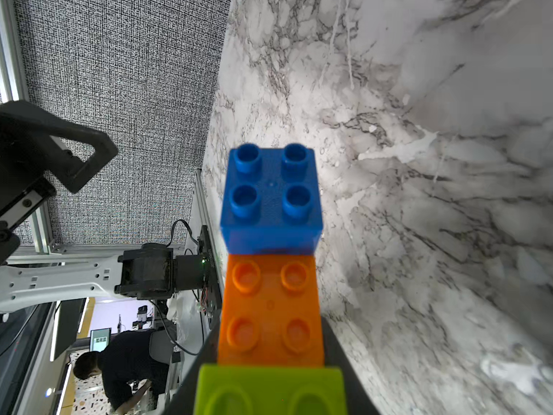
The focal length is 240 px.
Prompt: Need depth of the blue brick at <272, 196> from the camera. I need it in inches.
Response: 3.1in.

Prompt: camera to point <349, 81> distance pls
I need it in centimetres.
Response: 17.3cm.

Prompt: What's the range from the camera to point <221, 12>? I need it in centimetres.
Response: 54.7cm.

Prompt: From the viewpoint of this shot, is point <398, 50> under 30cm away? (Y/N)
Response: Y.

